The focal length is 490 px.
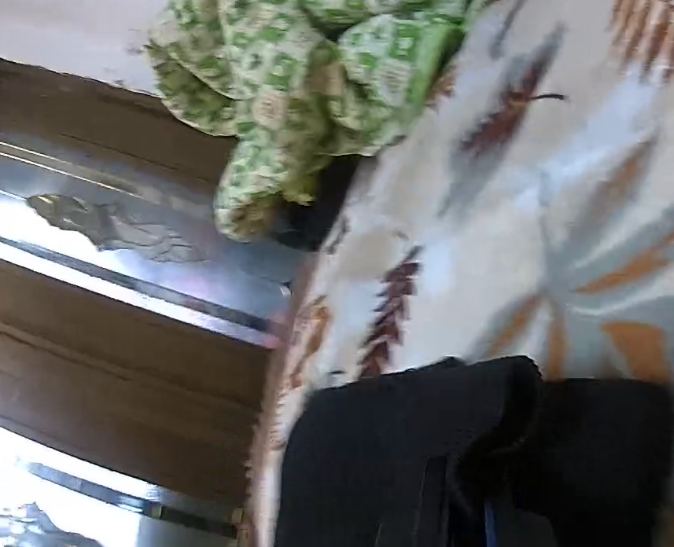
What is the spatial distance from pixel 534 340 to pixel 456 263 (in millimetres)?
108

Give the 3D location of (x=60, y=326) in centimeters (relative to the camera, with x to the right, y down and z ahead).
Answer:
(-73.9, 10.3, 111.9)

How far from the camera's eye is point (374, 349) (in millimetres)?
363

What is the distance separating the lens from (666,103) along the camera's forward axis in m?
0.15

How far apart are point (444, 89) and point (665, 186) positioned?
35.9cm

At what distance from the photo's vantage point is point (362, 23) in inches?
20.94

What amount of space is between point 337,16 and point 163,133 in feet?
3.01

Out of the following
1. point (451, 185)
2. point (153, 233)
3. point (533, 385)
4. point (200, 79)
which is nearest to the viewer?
point (533, 385)

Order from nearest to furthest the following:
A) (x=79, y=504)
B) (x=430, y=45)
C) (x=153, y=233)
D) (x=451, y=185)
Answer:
(x=451, y=185), (x=430, y=45), (x=79, y=504), (x=153, y=233)

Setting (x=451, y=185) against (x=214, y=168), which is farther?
(x=214, y=168)

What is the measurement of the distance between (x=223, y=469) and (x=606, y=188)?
1143mm

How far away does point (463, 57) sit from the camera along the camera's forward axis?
43.1 cm

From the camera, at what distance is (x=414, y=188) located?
1.428ft

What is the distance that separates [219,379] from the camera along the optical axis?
3.910 ft

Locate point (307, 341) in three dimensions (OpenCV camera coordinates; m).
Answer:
(-0.037, 0.084, 0.605)

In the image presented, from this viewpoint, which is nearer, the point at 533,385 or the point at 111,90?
the point at 533,385

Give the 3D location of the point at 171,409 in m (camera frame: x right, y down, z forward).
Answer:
(-0.429, 0.318, 1.133)

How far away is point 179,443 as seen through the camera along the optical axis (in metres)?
1.11

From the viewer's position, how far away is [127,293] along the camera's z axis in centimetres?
119.8

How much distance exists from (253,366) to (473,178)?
100.5cm

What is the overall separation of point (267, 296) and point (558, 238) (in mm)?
1141

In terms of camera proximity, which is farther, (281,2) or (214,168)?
(214,168)

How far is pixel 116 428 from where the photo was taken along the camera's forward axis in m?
1.08
